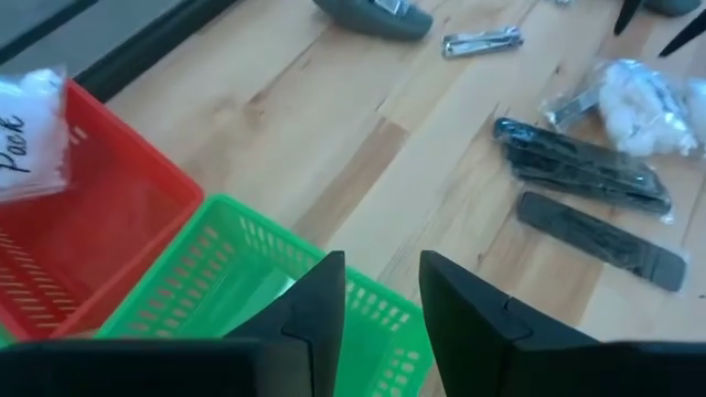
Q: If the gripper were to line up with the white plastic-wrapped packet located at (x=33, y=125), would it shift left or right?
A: Left
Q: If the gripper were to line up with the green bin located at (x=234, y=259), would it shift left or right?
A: Left
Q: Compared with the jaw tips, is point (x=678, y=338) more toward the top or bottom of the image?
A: Bottom
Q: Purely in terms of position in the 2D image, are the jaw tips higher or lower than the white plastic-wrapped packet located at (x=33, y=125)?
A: Lower
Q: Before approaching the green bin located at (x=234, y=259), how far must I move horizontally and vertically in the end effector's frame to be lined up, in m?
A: Left: 0.094 m, then down: 0.067 m
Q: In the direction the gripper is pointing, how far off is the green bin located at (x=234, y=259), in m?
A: Approximately 0.122 m
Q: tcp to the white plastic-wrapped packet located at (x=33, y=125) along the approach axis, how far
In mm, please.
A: Approximately 121 mm
